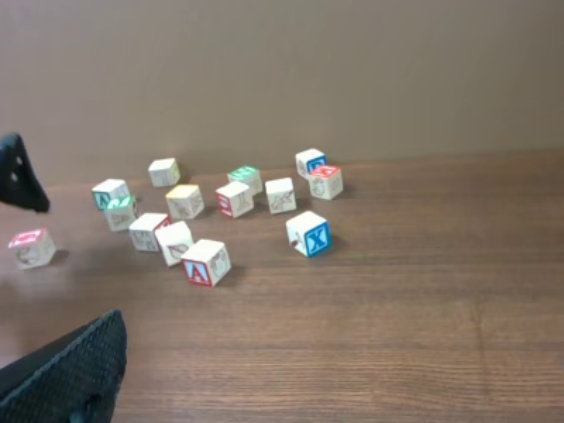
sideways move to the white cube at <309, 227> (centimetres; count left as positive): 3.8
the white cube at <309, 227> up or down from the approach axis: down
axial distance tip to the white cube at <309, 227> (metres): 0.311
